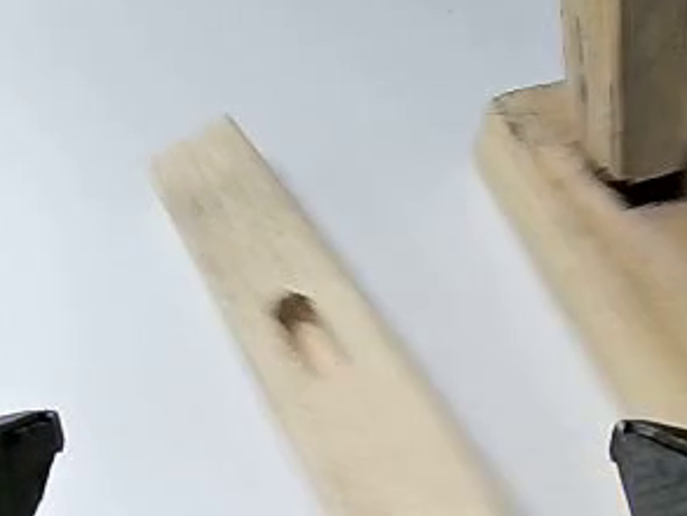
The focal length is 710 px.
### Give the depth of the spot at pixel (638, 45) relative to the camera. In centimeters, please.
Approx. 18.8 centimeters

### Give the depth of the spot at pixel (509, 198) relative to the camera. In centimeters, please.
Approx. 23.8 centimeters

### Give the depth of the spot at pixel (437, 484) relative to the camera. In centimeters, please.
Approx. 15.6 centimeters

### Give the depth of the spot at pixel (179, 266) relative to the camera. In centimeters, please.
Approx. 24.0 centimeters

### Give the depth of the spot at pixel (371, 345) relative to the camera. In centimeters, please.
Approx. 19.1 centimeters

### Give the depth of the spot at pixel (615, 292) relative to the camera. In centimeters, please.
Approx. 18.5 centimeters

